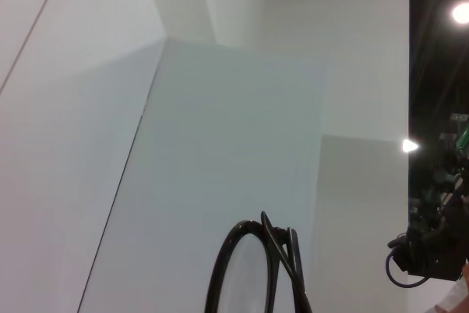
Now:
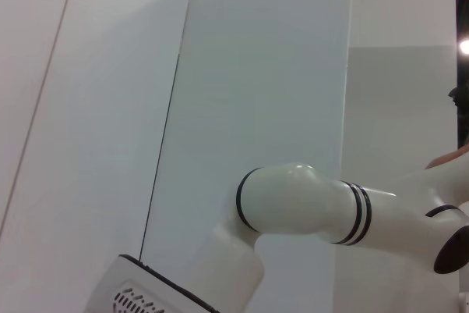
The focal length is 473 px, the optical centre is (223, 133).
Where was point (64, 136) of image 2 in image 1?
out of view
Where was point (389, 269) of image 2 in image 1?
out of view
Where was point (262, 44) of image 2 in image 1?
[233, 117]
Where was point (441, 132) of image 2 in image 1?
[391, 229]
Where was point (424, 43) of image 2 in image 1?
[377, 138]
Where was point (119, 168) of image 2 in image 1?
[55, 241]
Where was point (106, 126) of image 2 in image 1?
[48, 189]
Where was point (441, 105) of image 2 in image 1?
[392, 202]
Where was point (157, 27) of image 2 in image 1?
[123, 84]
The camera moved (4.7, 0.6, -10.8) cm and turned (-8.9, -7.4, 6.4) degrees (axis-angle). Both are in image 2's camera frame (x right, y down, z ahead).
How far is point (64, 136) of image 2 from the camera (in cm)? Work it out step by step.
Match in image 1: out of view, so can't triangulate
Depth by eye ~ 74.2 cm
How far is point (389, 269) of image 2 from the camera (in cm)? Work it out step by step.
Match in image 1: out of view, so can't triangulate
Depth by eye ~ 177.6 cm
